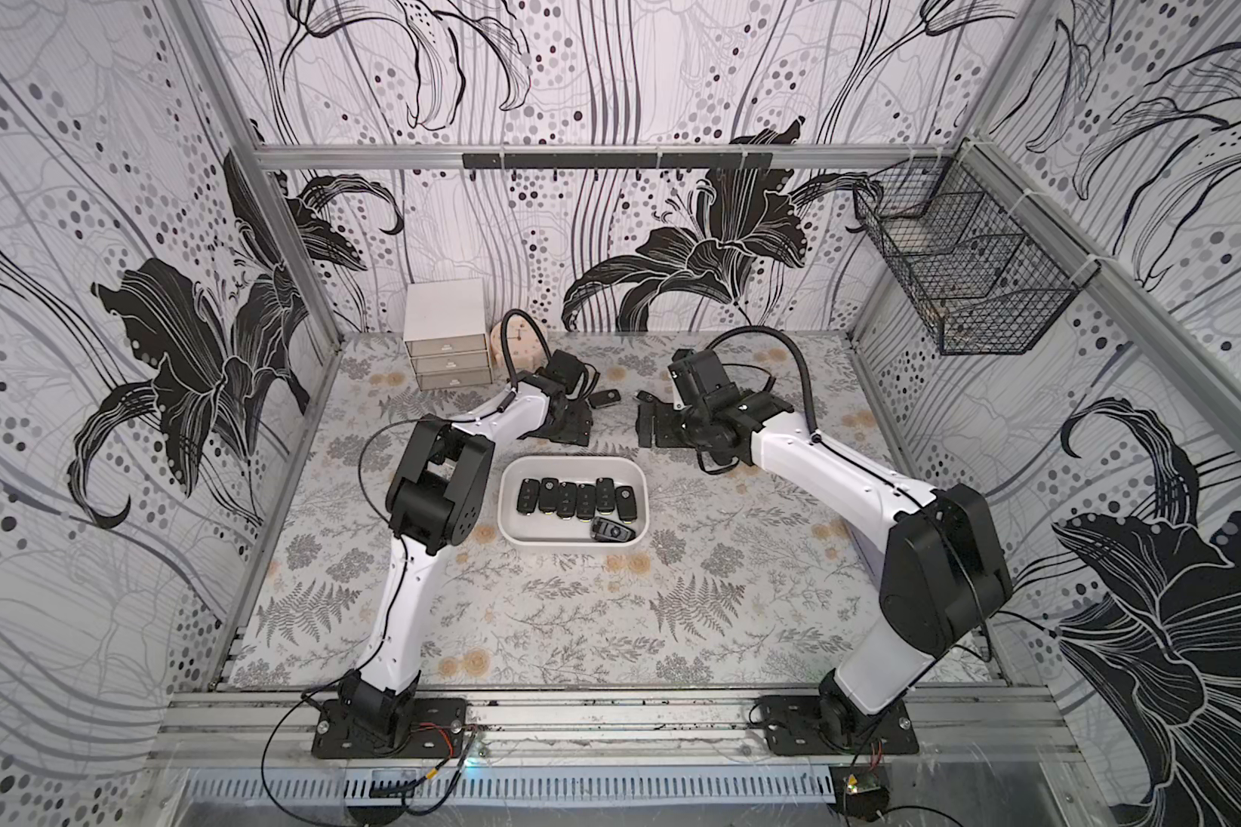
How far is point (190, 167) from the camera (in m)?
0.80
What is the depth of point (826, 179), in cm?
99.3
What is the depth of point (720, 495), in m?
0.98
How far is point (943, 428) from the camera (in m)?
1.01
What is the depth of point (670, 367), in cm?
72.3
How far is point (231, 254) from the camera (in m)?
0.90
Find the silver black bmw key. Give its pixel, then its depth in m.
(602, 527), 0.926 m
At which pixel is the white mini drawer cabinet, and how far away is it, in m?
(444, 321), 1.053 m
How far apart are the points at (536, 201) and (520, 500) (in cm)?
54.9
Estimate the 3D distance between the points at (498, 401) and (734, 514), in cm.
49.7
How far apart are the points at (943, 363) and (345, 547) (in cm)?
110.9
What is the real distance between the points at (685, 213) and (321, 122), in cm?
65.3
